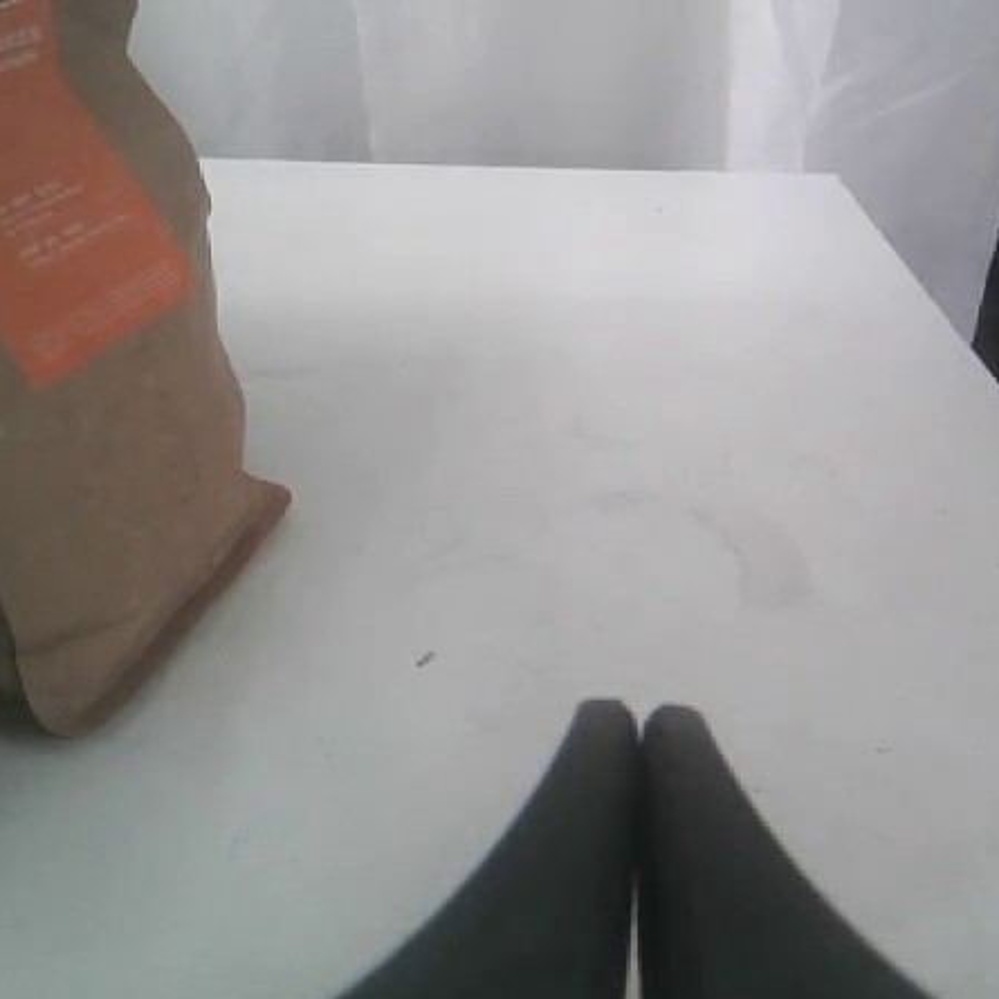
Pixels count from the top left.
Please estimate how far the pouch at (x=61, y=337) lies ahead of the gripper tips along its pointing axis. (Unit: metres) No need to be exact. 0.18 m
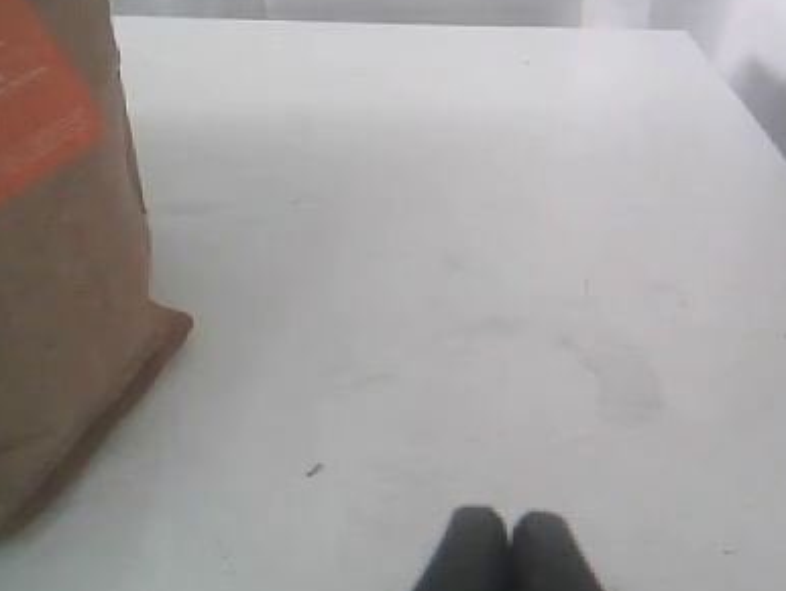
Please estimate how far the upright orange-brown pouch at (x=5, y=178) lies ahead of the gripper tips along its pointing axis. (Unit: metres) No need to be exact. 0.19 m
